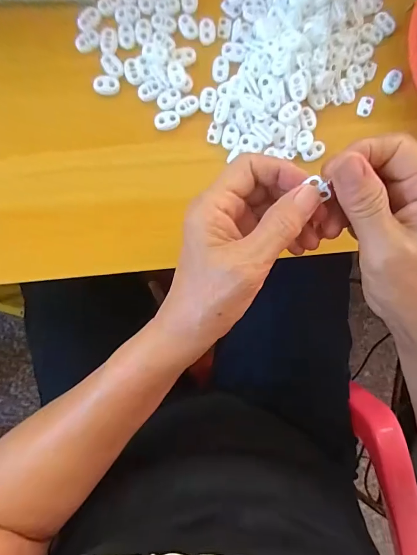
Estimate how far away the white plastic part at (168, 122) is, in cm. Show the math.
Opposite edges: (154, 120), (180, 120)
Actual size ≈ 2.4 cm
Size in the image = 180 − 154 = 26 px
Focal length ≈ 340 px
Depth = focal length × actual size ÷ size in the image = 340 × 2.4 ÷ 26 = 31.4 cm
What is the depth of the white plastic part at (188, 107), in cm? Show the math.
Opposite edges: (175, 107), (199, 107)
Actual size ≈ 2.1 cm
Size in the image = 199 − 175 = 24 px
Depth = focal length × actual size ÷ size in the image = 340 × 2.1 ÷ 24 = 29.8 cm
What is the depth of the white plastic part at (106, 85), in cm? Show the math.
Opposite edges: (92, 85), (120, 85)
Actual size ≈ 2.4 cm
Size in the image = 120 − 92 = 28 px
Depth = focal length × actual size ÷ size in the image = 340 × 2.4 ÷ 28 = 29.1 cm
